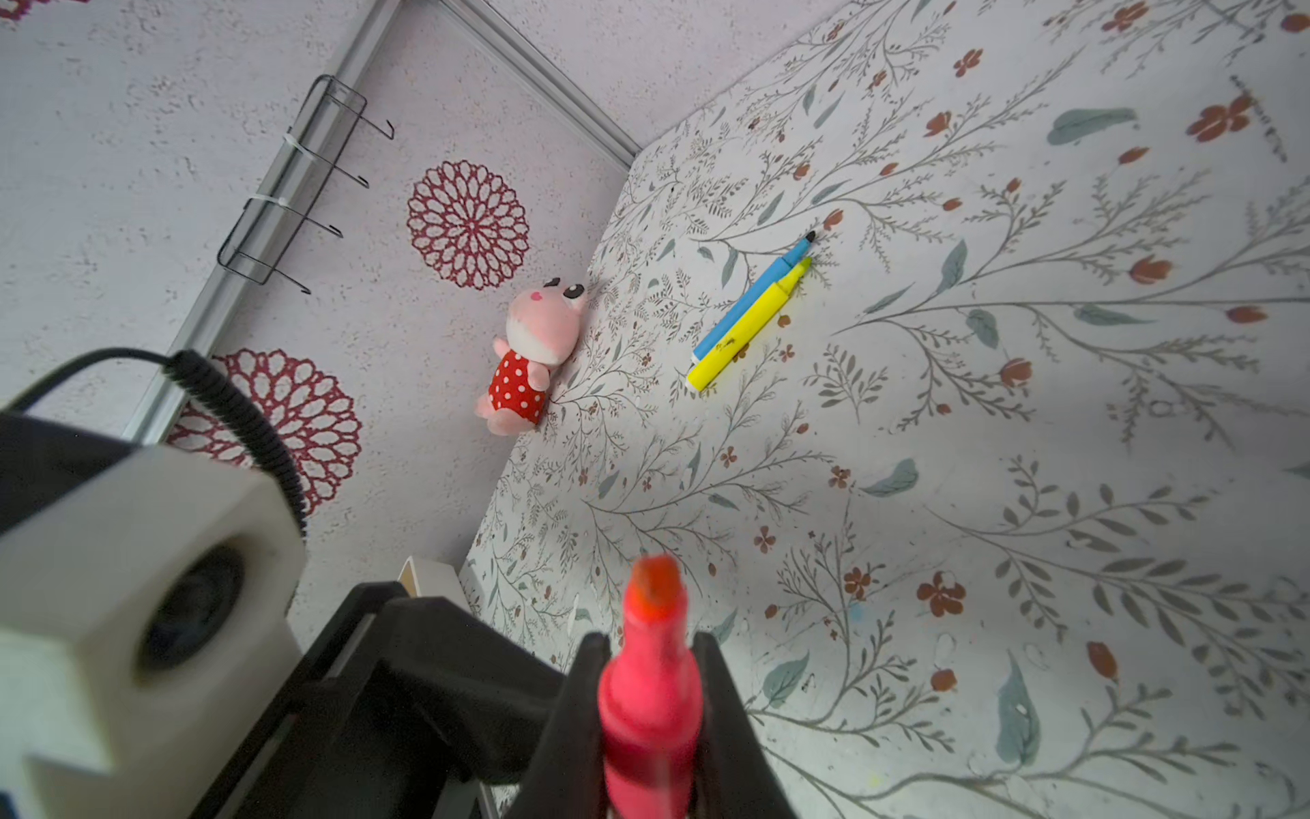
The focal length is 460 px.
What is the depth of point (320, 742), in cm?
10.3
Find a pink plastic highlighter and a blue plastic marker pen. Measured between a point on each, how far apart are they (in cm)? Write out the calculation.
Pink plastic highlighter: at (648, 697), depth ~ 6.0 cm
Blue plastic marker pen: at (784, 263), depth ~ 32.2 cm
Gap across the image ~ 15.7 cm
Depth gap = 32.2 - 6.0 = 26.2 cm
Distance = sqrt(gap across the image**2 + depth gap**2) = sqrt(15.7**2 + 26.2**2) = 30.5 cm
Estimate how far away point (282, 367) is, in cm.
56.9
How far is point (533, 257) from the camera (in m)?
0.729
